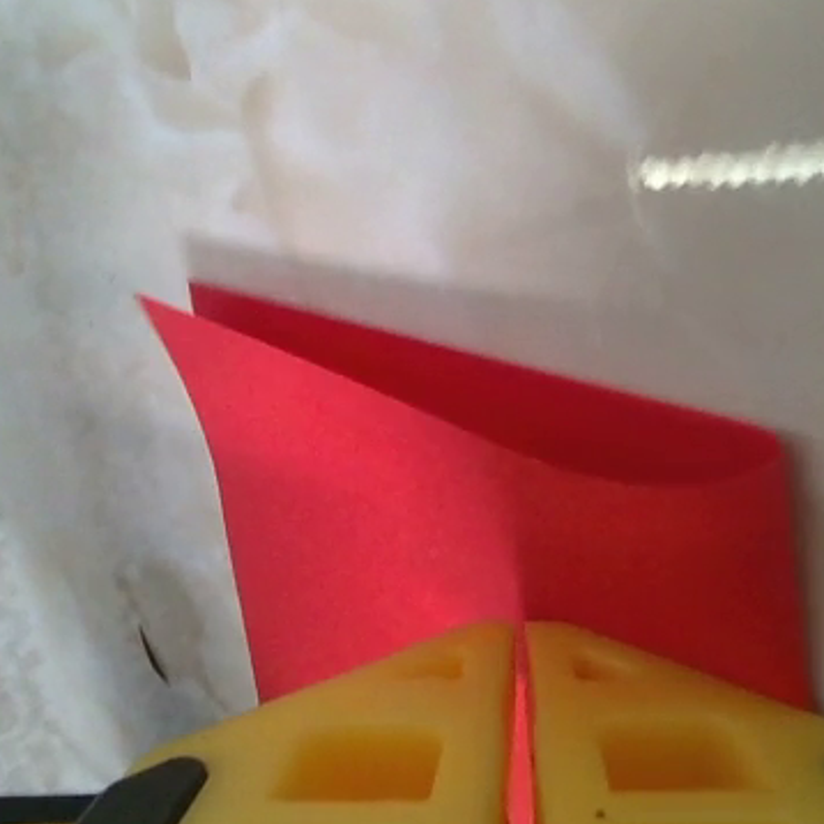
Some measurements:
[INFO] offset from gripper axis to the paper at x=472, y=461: left by 5 millimetres, up by 21 millimetres
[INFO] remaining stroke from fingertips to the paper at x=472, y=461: 6 millimetres
